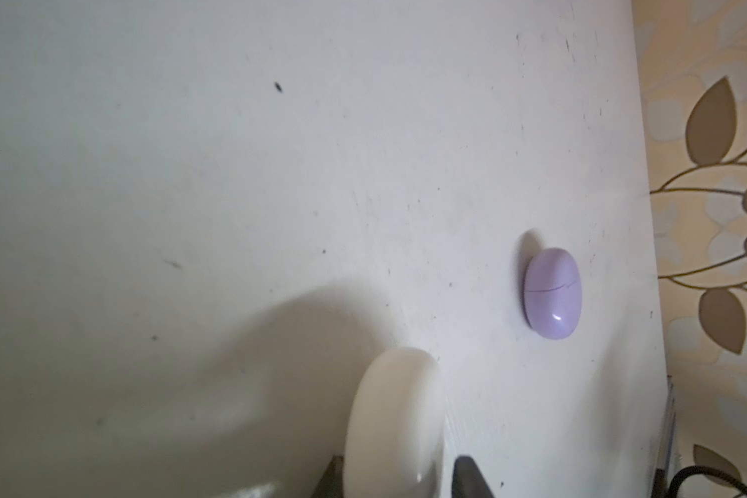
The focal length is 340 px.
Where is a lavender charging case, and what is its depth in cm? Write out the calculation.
Position in the image: (553, 282)
Edges: (552, 248), (552, 338)
Apparent span = 338 - 248 = 90 px
Actual span ≈ 4.6 cm
Distance = focal length * actual span / apparent span = 340 * 4.6 / 90 = 17.4 cm
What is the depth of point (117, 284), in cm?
6.4
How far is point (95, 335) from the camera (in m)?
0.061
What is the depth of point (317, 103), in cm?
9.5
